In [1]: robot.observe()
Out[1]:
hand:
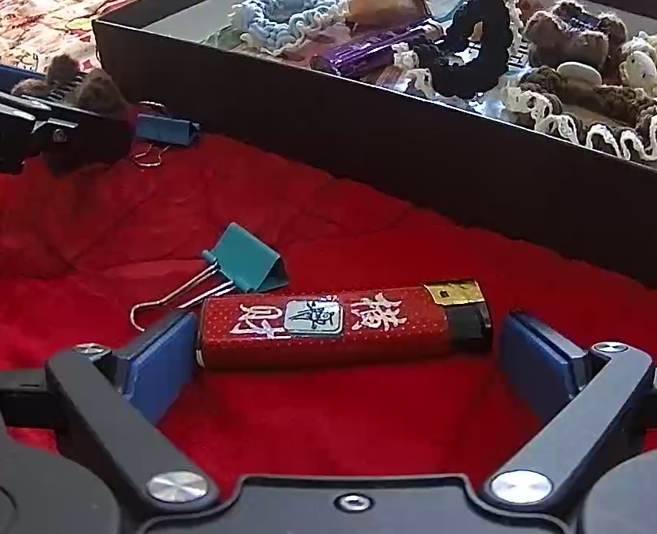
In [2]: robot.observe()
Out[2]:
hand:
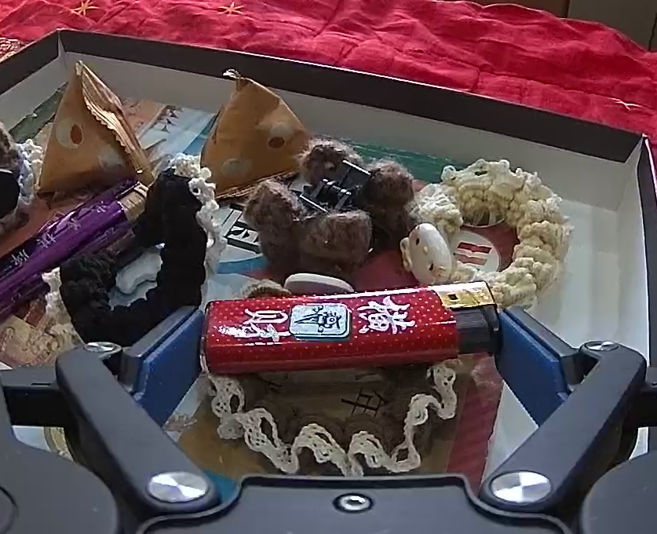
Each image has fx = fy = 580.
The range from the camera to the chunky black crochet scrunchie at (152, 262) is 19.5 cm.
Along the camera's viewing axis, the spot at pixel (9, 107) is 27.8 cm out.
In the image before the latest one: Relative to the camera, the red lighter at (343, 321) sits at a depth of 16.0 cm.
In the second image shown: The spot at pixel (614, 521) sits 5.1 cm from the camera.
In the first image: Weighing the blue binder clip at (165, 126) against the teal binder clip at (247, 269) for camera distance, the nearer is the teal binder clip.
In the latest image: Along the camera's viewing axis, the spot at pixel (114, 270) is 18.7 cm out.
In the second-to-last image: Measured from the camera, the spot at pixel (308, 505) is 5.9 cm away.
